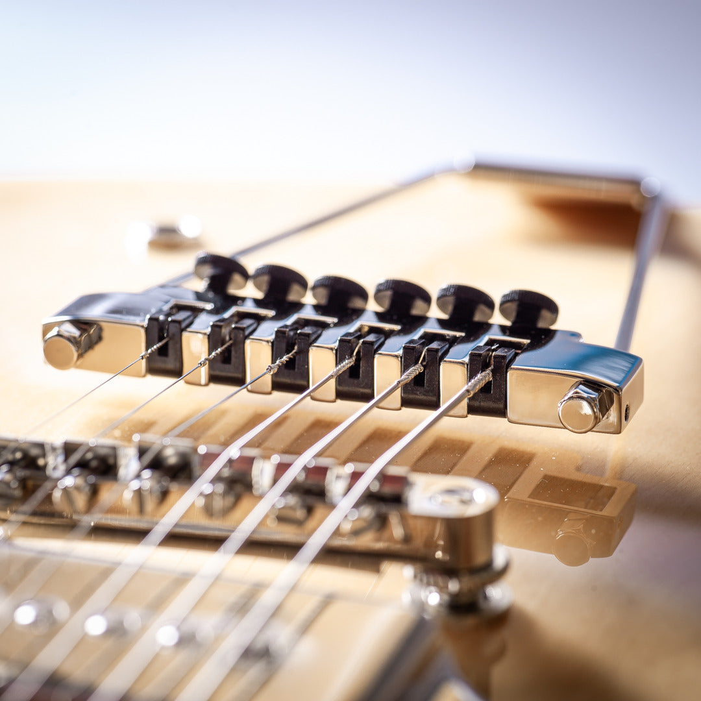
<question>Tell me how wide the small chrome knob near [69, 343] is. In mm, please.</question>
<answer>7</answer>
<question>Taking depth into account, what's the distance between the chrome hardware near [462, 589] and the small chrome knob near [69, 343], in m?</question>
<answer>0.091</answer>
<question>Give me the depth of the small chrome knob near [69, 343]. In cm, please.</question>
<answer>24.9</answer>
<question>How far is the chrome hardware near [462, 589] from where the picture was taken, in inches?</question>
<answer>7.6</answer>
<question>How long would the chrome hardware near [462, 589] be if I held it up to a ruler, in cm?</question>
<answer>1.4</answer>
